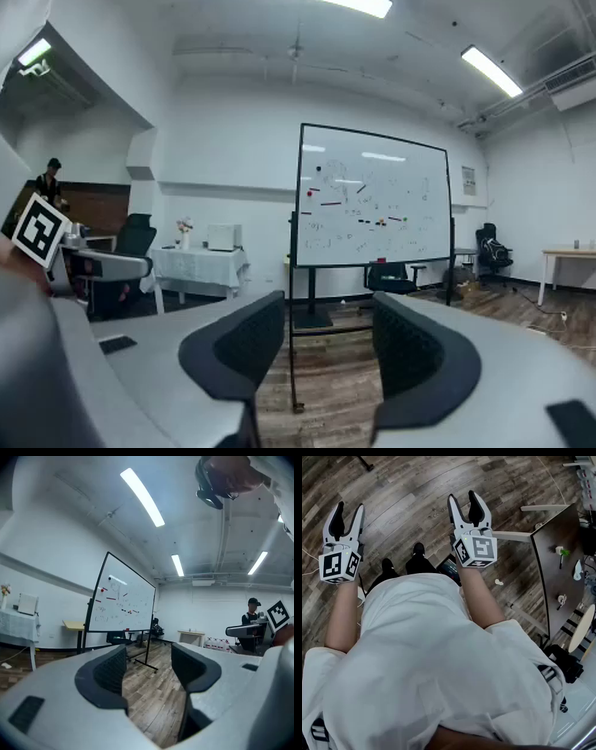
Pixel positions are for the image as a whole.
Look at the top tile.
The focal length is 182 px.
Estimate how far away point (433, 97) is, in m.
2.581
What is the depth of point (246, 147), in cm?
226.0
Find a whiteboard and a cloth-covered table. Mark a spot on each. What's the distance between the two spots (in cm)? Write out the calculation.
Whiteboard: at (373, 197), depth ≈ 123.3 cm
Cloth-covered table: at (199, 265), depth ≈ 150.4 cm
Difference across the image ≈ 166.7 cm
Depth difference = 150.4 - 123.3 = 27.1 cm
Straight-line distance = √(difference across the image² + depth difference²) = √(166.7² + 27.1²) = 168.9 cm
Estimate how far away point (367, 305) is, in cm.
236.6
